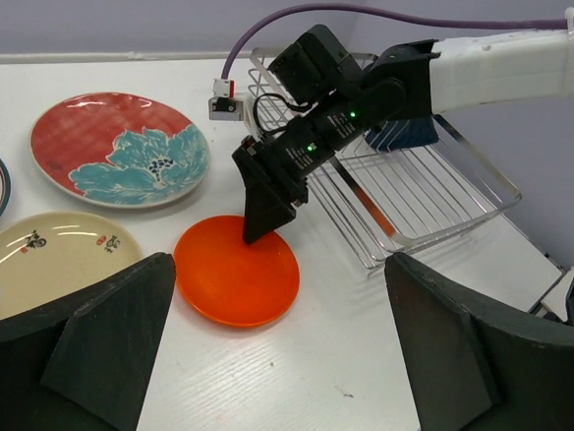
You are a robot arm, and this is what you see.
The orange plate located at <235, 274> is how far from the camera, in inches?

It's about 18.1 in away.

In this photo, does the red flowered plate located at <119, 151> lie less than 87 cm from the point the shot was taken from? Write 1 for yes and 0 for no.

1

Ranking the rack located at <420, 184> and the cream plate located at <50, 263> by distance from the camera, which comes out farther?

The more distant is the rack.

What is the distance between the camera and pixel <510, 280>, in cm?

Pixel <510, 280> sits about 62.9 cm away.

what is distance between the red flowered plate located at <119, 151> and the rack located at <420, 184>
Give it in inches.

It comes to 20.5 in.

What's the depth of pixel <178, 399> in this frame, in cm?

Its depth is about 35.6 cm.

